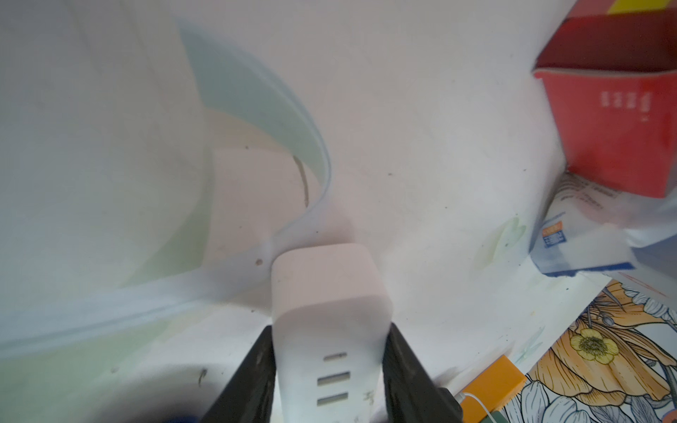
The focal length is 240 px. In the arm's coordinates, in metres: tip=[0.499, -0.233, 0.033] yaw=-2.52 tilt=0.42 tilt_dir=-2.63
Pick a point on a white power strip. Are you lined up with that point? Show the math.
White power strip: pixel (332, 306)
Spot straight below the gripper: (331, 338)
Gap right in the image ≈ -0.004 m
Gap up in the image ≈ 0.032 m
Image right, in the arm's axes = (cos(yaw), sin(yaw)) = (cos(-2.52), sin(-2.52)) = (-0.813, -0.582)
Image up, in the arm's axes = (-sin(yaw), cos(yaw)) = (0.582, -0.813)
Move = gap right × image right + gap up × image up = -0.004 × (-0.813, -0.582) + 0.032 × (0.582, -0.813) = (0.022, -0.024) m
Goal = tip + move = (0.499, -0.233) + (0.022, -0.024) = (0.521, -0.257) m
Length of the move = √(0.022² + (-0.024)²) = 0.033 m
Lined up (within 0.02 m)? 0.033 ≥ 0.02, so no
